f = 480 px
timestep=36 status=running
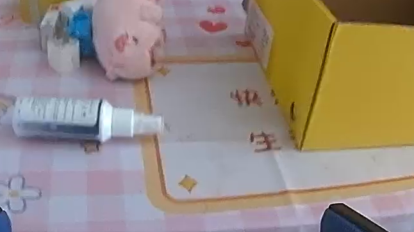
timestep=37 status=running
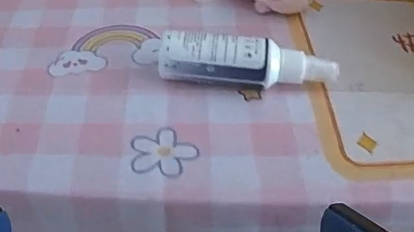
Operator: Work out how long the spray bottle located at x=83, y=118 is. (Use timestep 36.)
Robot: 122 mm.
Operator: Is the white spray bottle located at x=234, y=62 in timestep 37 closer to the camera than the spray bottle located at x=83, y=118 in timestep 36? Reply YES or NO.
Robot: YES.
